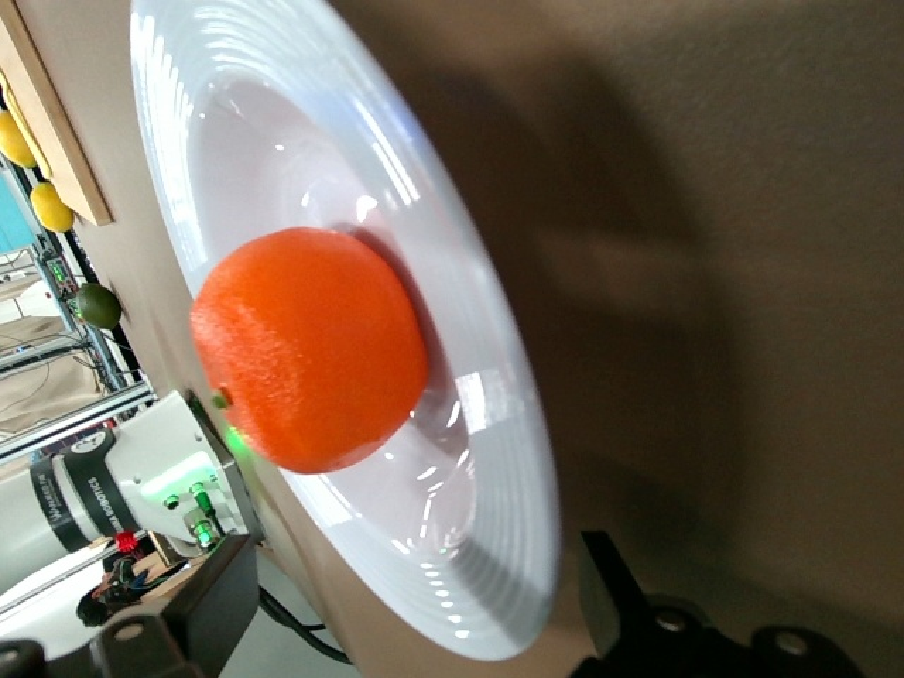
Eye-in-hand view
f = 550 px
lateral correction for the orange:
left
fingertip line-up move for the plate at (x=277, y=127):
40 mm left and 121 mm up
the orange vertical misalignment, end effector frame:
62 mm up
